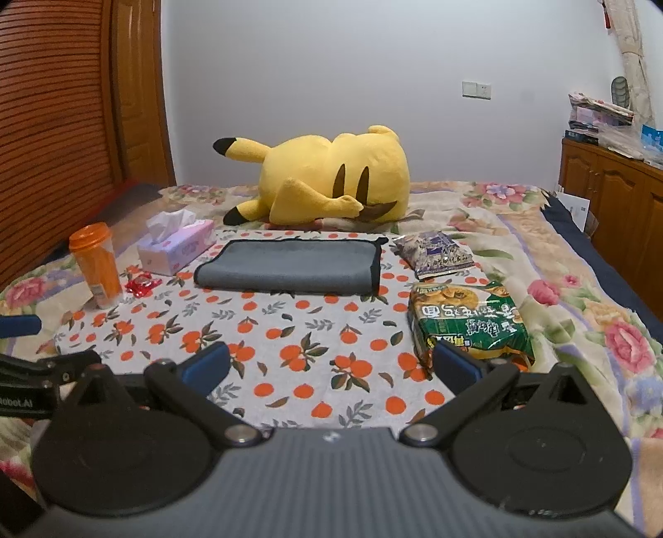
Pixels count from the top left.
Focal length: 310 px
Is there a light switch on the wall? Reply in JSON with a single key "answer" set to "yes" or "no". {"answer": "yes"}
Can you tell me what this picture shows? A black robotic gripper faces a floral bed holding a yellow plush toy lying on its front, a folded grey cloth item, a tissue box, an orange-lidded cup and a few packaged snacks, with wooden furniture on either side.
Of the two, the spot at (280, 323) and the spot at (183, 227), which one is farther back? Format: JSON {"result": "spot at (183, 227)"}
At what distance from the camera does the purple snack bag at (435, 254) appear? Answer in centimeters. Format: JSON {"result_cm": 50.3}
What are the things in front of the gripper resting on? They are resting on a bed with floral bedding and a white cloth patterned in orange fruit and leaves.
